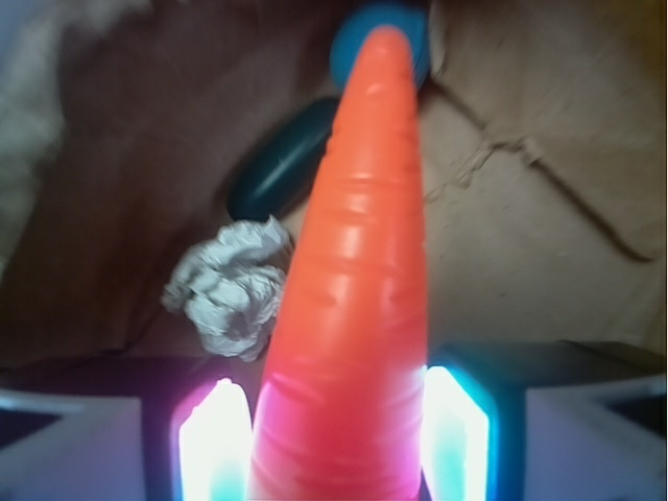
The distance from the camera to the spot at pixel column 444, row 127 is 0.147 meters.
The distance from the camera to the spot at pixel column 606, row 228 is 0.132 meters.
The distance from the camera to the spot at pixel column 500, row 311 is 0.142 meters.
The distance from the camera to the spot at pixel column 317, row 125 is 0.145 meters.
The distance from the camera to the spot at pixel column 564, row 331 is 0.136 meters.
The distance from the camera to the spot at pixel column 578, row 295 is 0.135 meters.
